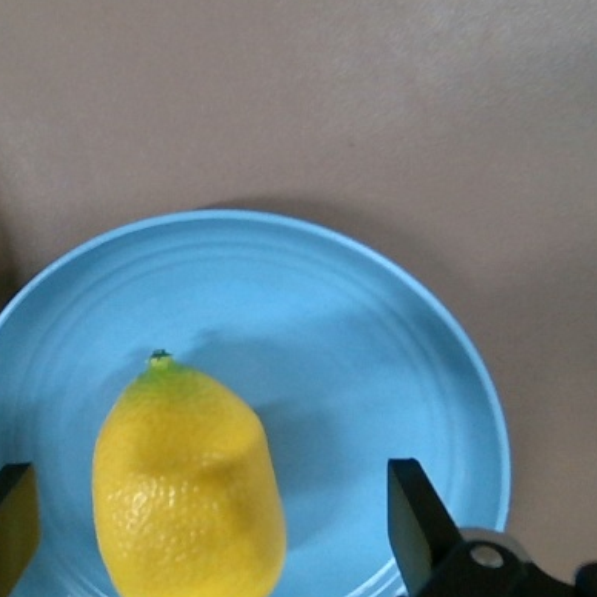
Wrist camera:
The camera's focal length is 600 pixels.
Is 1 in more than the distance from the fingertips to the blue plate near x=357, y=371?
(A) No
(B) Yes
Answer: (A)
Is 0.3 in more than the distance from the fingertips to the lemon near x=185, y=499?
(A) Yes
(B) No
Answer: (B)
